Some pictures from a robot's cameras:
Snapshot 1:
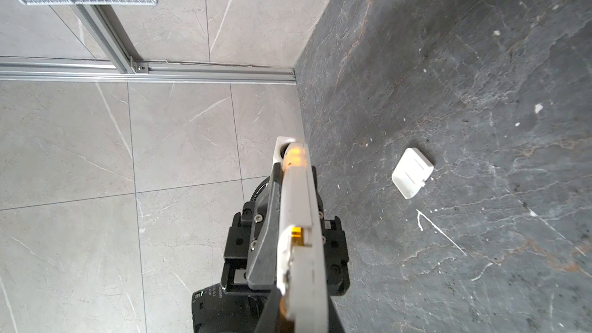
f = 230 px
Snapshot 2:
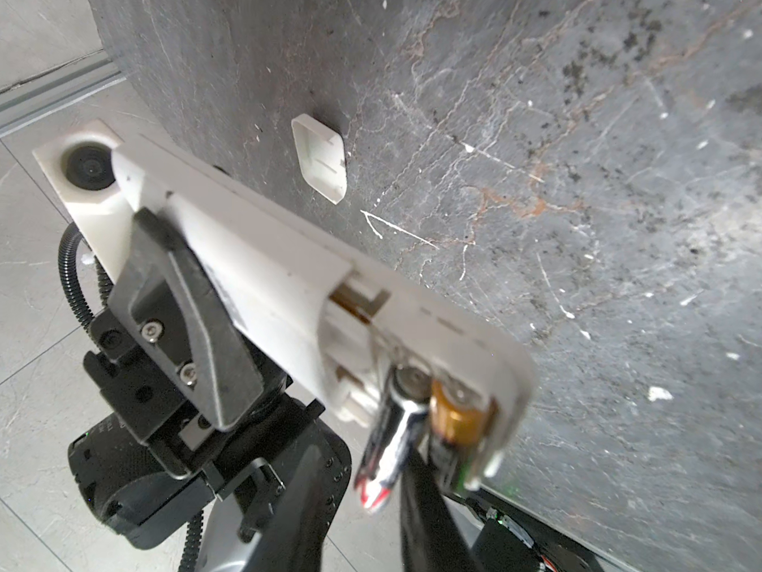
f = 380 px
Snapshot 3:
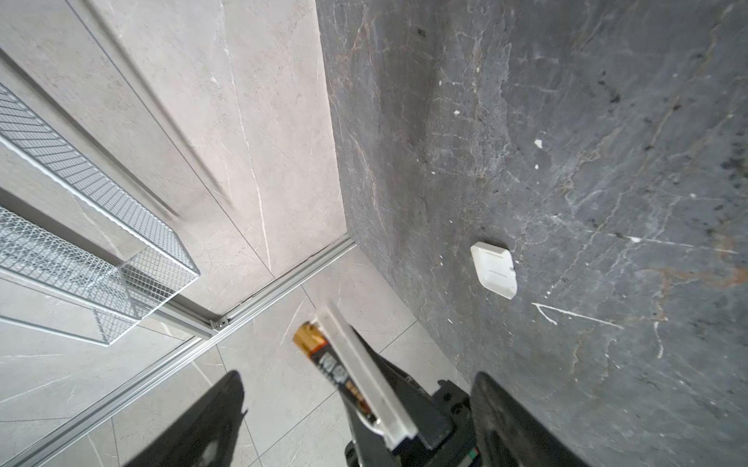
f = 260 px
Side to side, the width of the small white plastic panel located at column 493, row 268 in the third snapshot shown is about 3.8 cm.
